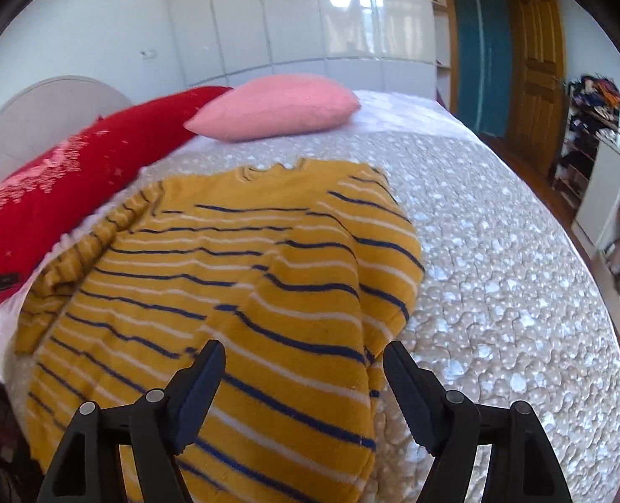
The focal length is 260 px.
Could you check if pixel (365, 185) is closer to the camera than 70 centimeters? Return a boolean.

true

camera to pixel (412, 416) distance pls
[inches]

2.8

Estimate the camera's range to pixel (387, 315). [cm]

16.9

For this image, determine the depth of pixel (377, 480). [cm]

9.9

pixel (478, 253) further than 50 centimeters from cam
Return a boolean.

false

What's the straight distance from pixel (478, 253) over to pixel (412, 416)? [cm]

21.5

